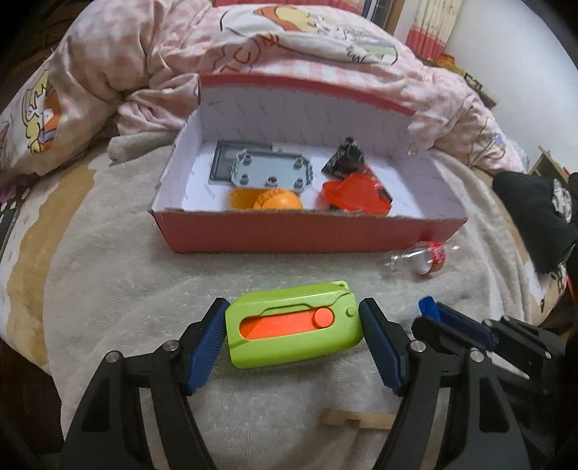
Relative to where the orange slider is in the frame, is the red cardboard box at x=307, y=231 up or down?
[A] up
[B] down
[A]
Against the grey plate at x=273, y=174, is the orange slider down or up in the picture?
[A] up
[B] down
[B]
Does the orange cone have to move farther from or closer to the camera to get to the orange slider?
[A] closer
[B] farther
[A]
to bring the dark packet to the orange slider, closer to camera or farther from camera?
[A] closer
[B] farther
[A]
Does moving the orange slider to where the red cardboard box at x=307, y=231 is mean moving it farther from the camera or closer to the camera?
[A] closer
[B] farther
[B]
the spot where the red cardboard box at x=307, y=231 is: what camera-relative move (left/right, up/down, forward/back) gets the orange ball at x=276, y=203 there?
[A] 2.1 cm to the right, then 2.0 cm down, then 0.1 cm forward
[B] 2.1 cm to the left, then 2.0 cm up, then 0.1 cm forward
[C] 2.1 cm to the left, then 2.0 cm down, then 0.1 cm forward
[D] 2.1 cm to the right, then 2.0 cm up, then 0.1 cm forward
[A]
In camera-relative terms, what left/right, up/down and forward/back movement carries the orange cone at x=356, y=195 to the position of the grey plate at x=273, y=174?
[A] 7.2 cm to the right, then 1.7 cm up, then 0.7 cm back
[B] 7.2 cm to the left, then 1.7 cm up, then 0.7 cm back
[B]
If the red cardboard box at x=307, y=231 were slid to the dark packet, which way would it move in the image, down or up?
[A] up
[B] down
[A]
